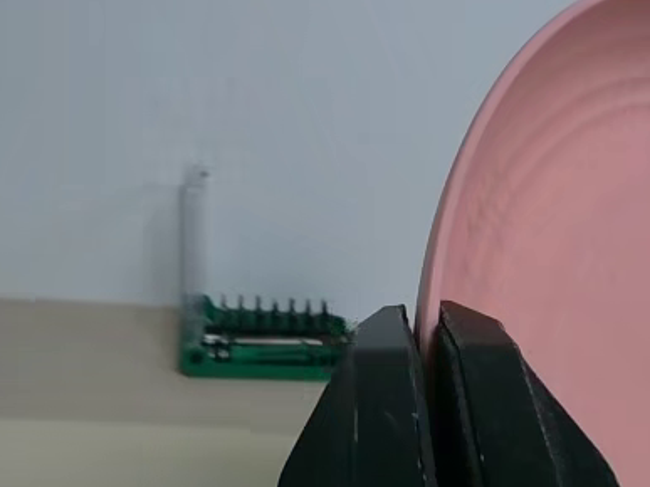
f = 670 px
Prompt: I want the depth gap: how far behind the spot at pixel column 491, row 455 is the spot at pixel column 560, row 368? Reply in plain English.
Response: Roughly 6.4 cm.

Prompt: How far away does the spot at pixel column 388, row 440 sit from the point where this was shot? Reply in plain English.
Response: The camera is 6.6 cm from the spot at pixel column 388, row 440.

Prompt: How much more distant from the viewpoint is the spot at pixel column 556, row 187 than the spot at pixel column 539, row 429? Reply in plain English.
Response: By about 7.4 cm.

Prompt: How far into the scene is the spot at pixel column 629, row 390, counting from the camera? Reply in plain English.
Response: 13.3 cm from the camera.

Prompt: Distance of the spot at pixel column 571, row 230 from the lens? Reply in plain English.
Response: About 13.9 cm.

